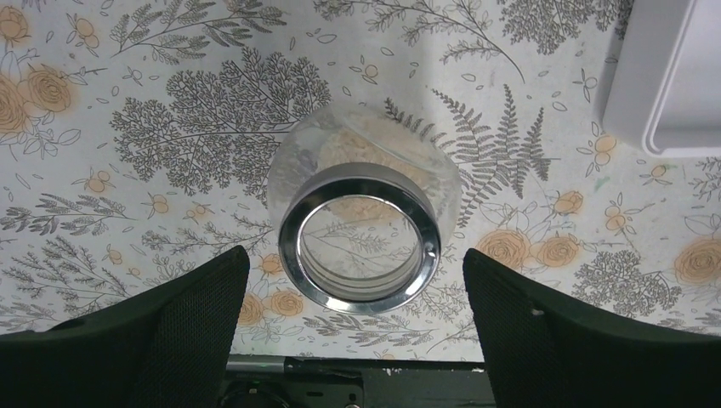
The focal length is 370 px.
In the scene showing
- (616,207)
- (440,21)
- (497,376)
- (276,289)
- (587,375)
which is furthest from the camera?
(276,289)

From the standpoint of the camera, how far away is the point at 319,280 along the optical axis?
162 mm

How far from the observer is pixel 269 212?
265 mm

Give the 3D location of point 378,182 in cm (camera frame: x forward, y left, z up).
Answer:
(14.1, -0.6, 1.0)

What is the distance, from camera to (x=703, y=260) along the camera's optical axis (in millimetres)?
264

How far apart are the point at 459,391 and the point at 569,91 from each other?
26.9 cm

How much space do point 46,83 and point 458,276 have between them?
313 millimetres

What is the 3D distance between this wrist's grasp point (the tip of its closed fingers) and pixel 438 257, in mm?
34

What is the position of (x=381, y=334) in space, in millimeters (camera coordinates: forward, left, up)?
(312, -16, -108)

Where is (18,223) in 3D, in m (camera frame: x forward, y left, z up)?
(0.283, 0.269, -0.013)

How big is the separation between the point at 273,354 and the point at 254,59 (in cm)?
24.7

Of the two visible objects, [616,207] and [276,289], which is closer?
[616,207]

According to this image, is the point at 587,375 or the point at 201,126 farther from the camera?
the point at 201,126

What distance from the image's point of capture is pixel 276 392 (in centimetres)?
33.3

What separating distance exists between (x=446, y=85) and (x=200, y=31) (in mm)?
151

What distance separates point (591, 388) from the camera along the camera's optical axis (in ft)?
0.22

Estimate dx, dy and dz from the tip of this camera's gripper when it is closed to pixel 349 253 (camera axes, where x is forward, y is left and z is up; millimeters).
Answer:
(126, 8, -16)

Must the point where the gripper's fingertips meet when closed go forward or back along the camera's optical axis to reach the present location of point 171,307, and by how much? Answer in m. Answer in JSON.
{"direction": "back", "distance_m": 0.063}

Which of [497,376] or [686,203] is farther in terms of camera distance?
[686,203]

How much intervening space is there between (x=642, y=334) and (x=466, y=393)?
313 mm

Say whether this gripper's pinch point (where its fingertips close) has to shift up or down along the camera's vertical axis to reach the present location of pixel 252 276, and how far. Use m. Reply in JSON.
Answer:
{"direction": "down", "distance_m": 0.036}

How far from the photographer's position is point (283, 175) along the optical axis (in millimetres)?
250

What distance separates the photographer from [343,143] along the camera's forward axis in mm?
232

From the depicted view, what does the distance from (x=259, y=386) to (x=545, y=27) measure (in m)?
0.35

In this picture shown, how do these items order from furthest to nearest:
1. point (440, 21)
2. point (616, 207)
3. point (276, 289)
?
point (276, 289), point (616, 207), point (440, 21)

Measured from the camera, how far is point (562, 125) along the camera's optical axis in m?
0.23

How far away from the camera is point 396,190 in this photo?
0.463 ft
